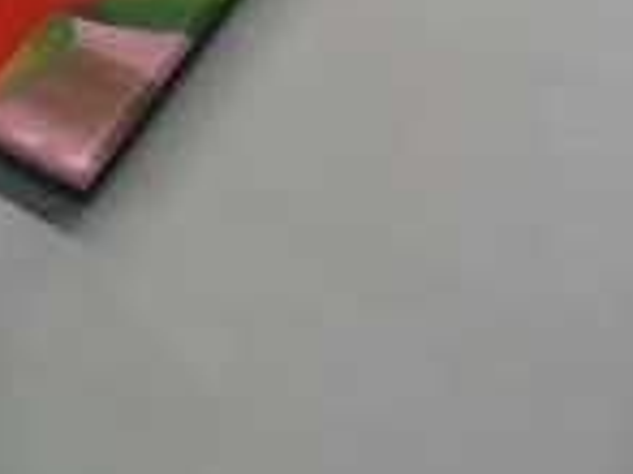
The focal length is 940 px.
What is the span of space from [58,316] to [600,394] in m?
0.056

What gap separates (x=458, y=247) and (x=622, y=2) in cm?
4.1

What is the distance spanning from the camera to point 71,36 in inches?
4.04

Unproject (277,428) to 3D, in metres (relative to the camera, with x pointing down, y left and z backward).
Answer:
(0.019, 0.004, -0.094)

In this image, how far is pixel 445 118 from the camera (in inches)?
4.31

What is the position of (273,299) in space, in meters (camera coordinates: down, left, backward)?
(0.006, 0.005, -0.100)

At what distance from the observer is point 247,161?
0.106 metres

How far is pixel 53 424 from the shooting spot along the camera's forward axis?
0.093 m

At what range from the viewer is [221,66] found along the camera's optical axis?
0.111m

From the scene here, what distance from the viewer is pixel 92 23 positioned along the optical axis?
103 mm

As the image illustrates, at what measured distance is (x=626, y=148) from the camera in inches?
4.30

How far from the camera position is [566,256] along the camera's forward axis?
0.103 metres

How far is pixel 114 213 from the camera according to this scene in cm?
10.3

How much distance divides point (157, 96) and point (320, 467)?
46mm

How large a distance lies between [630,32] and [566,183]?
24 millimetres

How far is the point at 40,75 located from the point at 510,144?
5.4cm

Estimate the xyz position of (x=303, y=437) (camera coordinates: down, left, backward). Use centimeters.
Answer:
(1.9, 0.1, -9.4)

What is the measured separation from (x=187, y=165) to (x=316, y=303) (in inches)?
0.86
